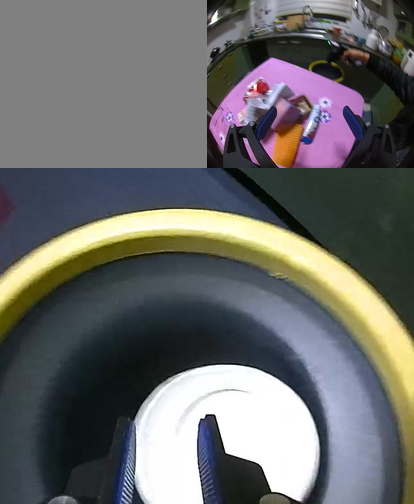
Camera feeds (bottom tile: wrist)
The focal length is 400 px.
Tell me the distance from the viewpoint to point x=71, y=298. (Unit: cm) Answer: 16.8 cm
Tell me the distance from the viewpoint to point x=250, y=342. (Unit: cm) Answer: 16.8 cm
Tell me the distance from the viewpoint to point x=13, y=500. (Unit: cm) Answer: 15.8 cm
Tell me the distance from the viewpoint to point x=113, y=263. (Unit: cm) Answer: 16.5 cm
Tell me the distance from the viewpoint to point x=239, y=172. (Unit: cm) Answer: 86.6 cm
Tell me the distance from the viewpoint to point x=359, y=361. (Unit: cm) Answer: 15.1 cm
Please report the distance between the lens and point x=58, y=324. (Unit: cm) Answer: 17.0 cm
